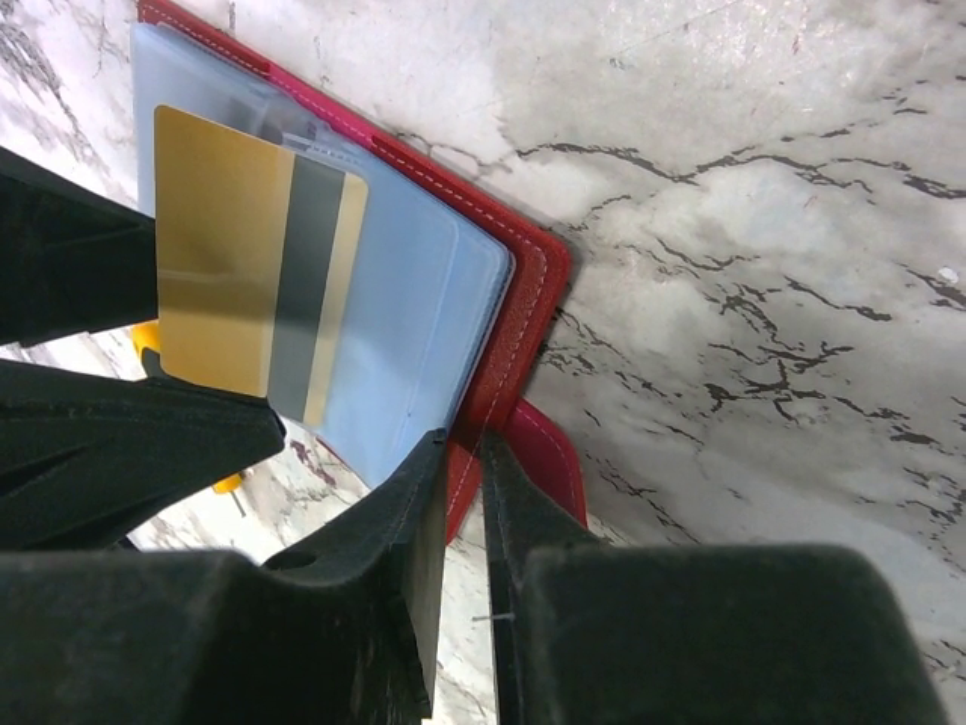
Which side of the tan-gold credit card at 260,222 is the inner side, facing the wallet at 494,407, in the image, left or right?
right

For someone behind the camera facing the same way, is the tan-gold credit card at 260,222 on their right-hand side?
no

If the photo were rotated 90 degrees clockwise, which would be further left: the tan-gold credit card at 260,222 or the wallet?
the wallet

